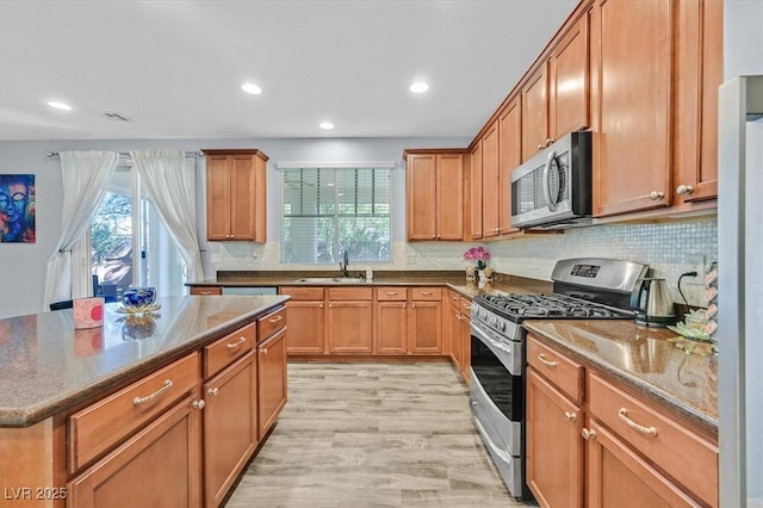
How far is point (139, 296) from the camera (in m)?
1.844
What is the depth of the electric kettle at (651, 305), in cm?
158.6
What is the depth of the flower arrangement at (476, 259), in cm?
409.8
